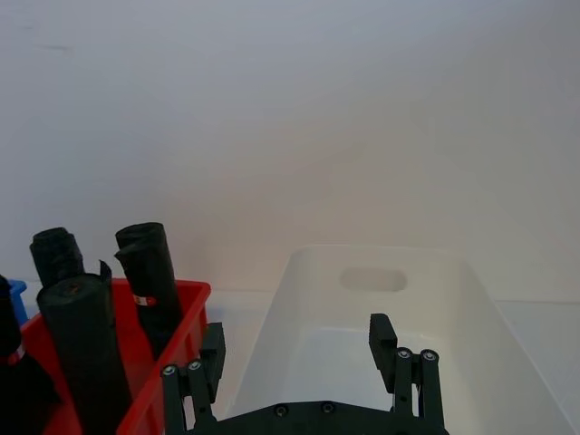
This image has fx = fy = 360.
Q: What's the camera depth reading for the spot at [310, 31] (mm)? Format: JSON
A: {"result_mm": 404}
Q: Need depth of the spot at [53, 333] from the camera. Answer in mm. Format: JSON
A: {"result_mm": 253}
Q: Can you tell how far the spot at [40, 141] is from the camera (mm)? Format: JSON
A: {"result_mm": 501}
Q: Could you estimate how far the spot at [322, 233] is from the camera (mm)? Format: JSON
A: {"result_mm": 496}
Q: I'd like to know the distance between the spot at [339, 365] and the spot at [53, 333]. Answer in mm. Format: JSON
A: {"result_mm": 274}
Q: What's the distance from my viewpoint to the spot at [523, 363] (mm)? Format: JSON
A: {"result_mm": 242}
